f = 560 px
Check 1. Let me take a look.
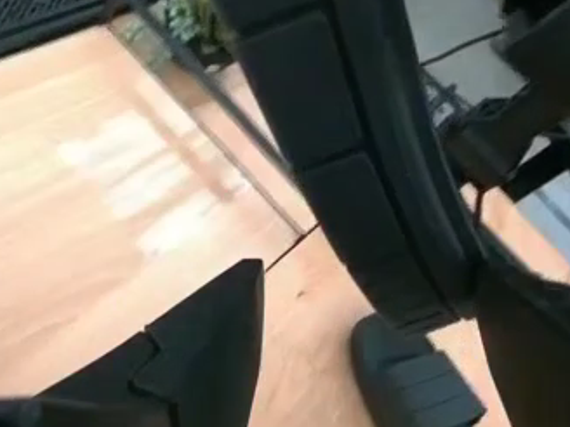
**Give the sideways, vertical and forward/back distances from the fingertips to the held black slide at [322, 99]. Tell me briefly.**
Move 1 cm to the left, 4 cm up and 0 cm back.

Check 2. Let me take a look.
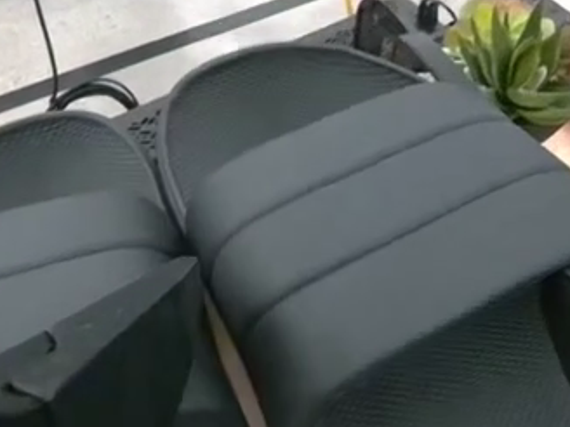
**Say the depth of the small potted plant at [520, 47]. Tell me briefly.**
33 cm from the camera.

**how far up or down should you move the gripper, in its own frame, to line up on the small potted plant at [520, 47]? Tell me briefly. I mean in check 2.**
You need 2 cm up.

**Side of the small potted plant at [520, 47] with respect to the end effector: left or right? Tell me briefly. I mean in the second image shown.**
Pretty sure it's right.

